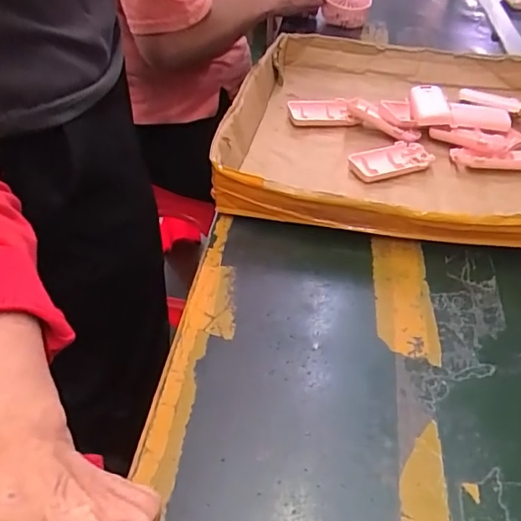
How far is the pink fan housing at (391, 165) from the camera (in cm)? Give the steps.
Edges: (351, 171), (428, 152)
Actual size ≈ 9.0 cm
Size in the image = √((428 − 351)² + (171 − 152)²) = 79 px
Focal length ≈ 510 px
Depth = focal length × actual size ÷ size in the image = 510 × 9.0 ÷ 79 = 58.1 cm
